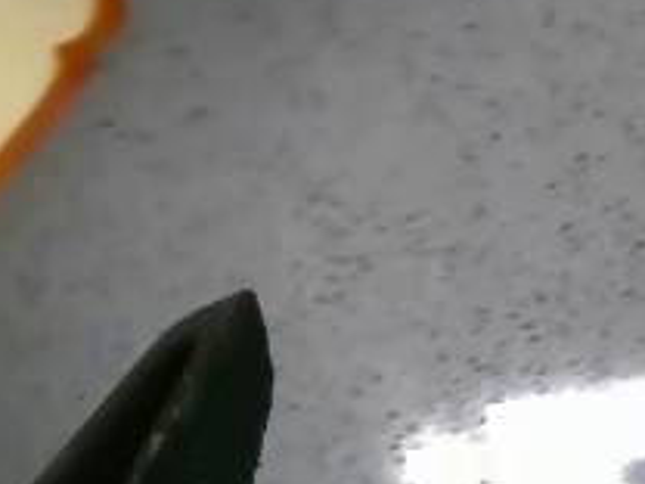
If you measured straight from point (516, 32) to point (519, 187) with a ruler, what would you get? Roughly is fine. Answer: 5 centimeters
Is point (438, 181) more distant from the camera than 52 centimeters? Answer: No
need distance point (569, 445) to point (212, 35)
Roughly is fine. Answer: 18 centimeters
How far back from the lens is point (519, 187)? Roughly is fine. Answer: 33 centimeters
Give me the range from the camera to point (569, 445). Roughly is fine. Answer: 34 centimeters
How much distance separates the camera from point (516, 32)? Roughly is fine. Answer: 33 centimeters
